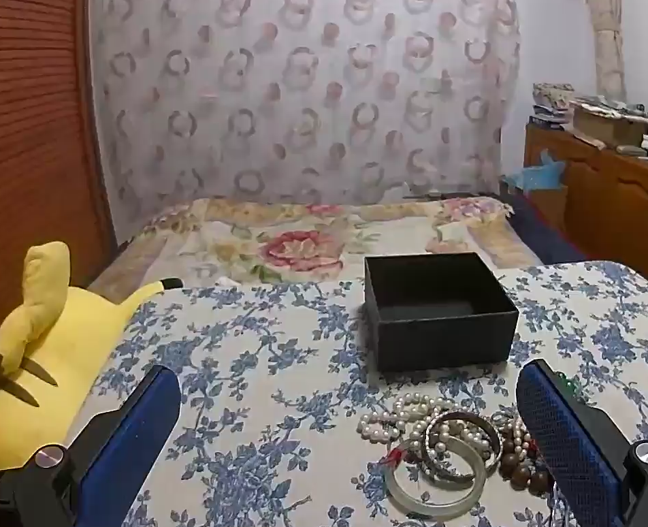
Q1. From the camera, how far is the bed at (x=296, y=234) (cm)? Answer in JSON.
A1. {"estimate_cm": 139}

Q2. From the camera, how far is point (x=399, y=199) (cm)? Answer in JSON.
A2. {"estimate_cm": 233}

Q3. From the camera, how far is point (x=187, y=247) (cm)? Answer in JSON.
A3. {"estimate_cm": 125}

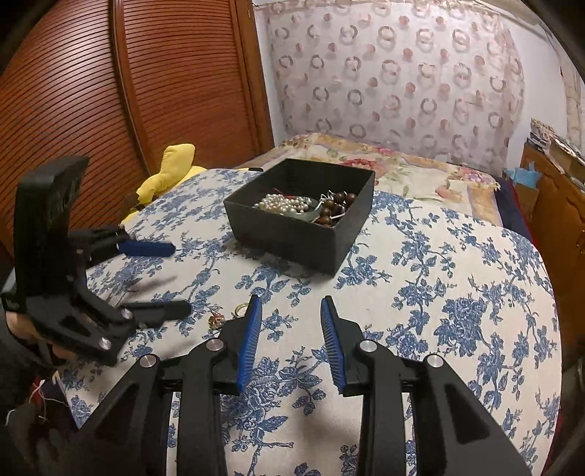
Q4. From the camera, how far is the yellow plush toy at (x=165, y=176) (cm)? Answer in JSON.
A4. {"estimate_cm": 58}

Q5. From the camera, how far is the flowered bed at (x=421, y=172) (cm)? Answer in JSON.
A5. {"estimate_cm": 96}

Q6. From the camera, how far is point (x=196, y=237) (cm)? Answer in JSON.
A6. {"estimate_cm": 28}

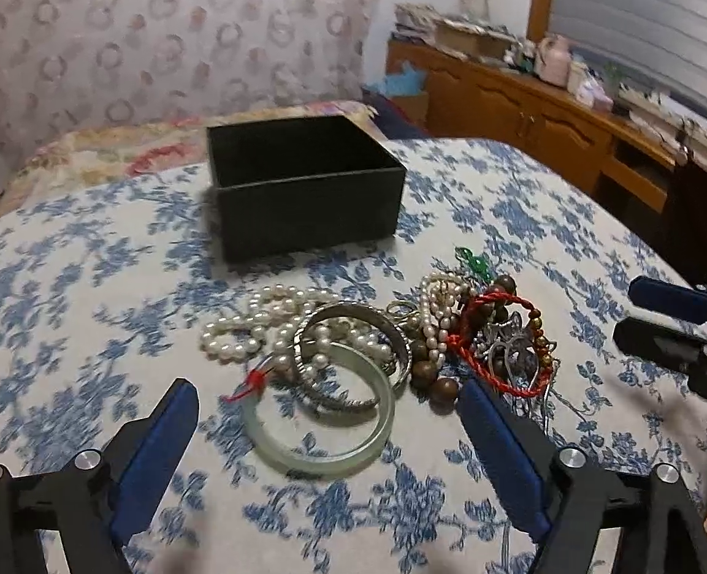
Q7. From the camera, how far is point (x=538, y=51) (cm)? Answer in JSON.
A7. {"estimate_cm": 140}

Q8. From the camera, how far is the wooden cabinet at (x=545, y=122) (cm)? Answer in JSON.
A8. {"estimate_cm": 126}

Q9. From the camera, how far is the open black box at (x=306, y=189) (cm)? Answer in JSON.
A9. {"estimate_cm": 23}

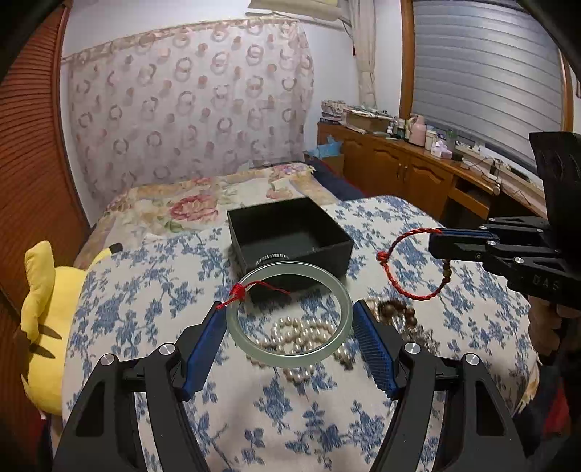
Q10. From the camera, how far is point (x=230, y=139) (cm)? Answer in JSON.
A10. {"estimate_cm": 184}

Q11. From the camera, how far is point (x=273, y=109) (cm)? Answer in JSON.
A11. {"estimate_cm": 181}

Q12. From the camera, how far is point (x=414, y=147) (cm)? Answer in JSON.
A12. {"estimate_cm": 135}

